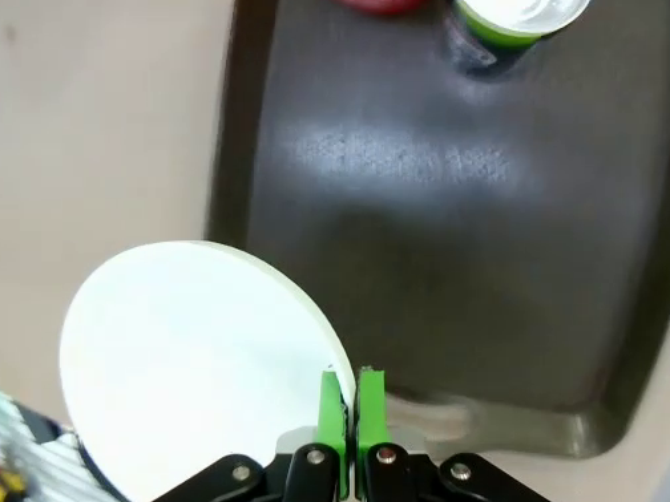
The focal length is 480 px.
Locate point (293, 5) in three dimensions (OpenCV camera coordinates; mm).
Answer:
(-26, -152, 272)

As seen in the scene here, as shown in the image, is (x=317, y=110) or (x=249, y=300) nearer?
(x=249, y=300)

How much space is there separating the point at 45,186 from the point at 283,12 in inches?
9.08

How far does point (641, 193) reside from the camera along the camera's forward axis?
0.250 m

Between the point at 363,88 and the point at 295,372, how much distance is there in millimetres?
182

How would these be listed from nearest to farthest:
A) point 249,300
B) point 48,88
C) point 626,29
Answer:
point 249,300 → point 626,29 → point 48,88

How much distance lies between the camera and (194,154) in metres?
0.306

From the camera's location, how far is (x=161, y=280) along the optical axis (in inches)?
5.84

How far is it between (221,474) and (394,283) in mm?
209

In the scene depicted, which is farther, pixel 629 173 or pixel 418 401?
pixel 418 401

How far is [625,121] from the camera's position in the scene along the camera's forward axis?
0.801 ft

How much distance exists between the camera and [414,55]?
0.865 ft

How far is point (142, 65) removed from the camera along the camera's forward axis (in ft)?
0.986

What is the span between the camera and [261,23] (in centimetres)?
26.8

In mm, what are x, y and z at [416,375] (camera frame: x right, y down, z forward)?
(53, 81, 304)

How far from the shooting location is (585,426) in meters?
0.279

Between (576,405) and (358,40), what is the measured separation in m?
0.273
